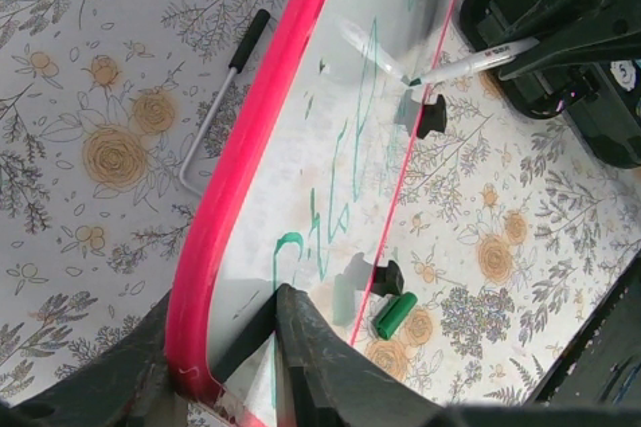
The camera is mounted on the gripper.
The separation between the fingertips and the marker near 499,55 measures 9.9 in.
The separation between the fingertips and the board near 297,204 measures 1.2 in.
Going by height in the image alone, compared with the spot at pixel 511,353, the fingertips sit higher.
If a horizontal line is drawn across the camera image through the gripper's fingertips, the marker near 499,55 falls above it.
